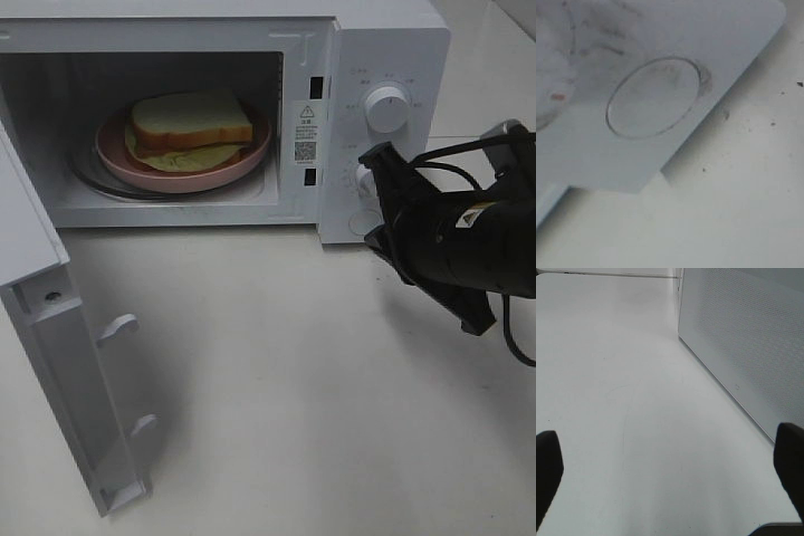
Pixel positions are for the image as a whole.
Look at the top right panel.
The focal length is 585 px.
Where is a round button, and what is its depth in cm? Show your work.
Position in the image: (654, 95)
Opposite edges: (618, 134), (689, 64)
Span in pixels = √((689 − 618)² + (134 − 64)²) = 100 px
True span ≈ 3.4 cm
Distance from the camera = focal length × true span / span in pixels = 585 × 3.4 / 100 = 19.9 cm
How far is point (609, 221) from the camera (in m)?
0.281
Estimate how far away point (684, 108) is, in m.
0.209
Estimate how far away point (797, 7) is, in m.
0.214
